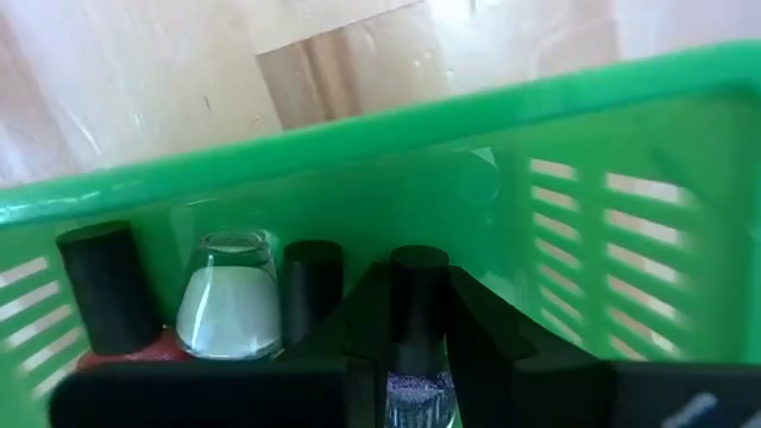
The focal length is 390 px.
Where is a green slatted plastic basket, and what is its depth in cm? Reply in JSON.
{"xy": [574, 178], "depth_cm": 10.3}
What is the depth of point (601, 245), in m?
0.11
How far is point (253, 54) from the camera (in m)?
0.09
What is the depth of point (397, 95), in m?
0.10
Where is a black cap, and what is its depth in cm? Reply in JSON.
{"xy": [96, 247], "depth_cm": 9.0}
